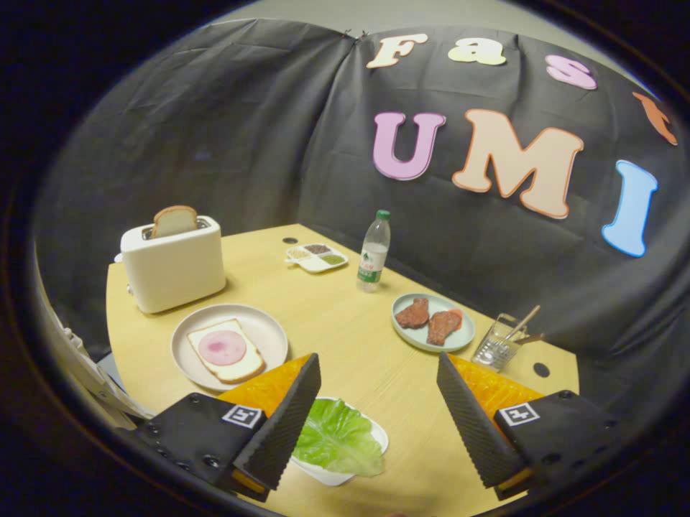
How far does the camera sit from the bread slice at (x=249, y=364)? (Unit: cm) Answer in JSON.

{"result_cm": 31}

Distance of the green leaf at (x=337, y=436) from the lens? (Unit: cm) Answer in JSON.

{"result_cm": 23}

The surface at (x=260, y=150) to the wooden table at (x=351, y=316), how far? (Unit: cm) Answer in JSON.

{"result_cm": 95}

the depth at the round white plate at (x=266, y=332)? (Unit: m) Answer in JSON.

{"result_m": 0.40}

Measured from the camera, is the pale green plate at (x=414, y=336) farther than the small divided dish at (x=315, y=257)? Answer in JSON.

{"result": false}

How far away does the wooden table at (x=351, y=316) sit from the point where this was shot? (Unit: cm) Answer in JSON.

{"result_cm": 51}

